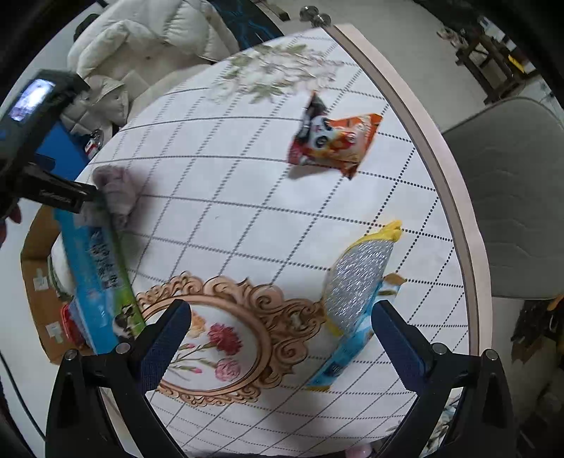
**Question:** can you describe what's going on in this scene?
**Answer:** a robot gripper is looking down at a round table covered with a white cloth that has a diamond pattern and printed flowers. a few crumpled wrappers are lying on it, and there's a cardboard box with things in it on the left. a puffy white jacket and a grey chair are around the edges.

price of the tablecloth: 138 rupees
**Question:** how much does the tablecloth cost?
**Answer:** the tablecloth costs 138 rupees.

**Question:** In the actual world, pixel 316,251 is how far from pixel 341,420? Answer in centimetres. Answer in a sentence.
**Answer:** Pixel 316,251 and pixel 341,420 sit about 28.8 centimetres from each other.

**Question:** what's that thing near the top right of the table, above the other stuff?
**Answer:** a crumpled orange-red wrapper

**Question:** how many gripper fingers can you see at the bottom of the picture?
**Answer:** there are two gripper fingers.

